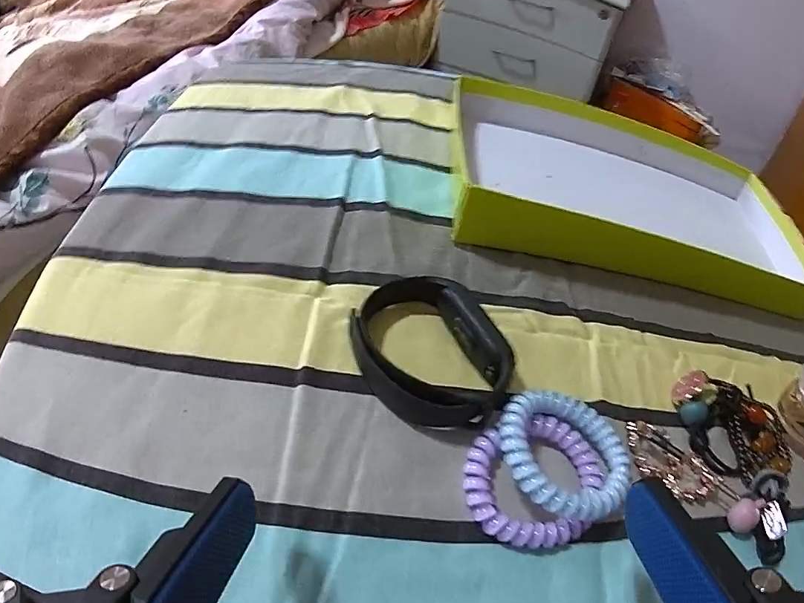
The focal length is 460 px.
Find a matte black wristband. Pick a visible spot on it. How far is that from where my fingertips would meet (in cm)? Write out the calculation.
Where the fingertips would meet: pixel (437, 469), depth ≈ 13.1 cm
Matte black wristband: pixel (422, 404), depth ≈ 15.6 cm
Ahead = object depth - fingertip depth = 15.6 - 13.1 = 2.5 cm
Right of the fingertips ≈ -0.5 cm
Down from the fingertips ≈ -1.6 cm
Distance = sqrt(ahead^2 + right^2 + down^2) = sqrt(2.5^2 + (-0.5)^2 + (-1.6)^2) = 3.0 cm
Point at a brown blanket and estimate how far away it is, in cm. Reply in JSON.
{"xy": [154, 12], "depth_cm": 58.6}
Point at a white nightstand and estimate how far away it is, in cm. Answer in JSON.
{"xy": [521, 22], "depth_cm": 80.4}
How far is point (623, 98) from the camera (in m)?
1.02
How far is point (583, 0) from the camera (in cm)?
71.2
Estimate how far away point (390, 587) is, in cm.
12.9
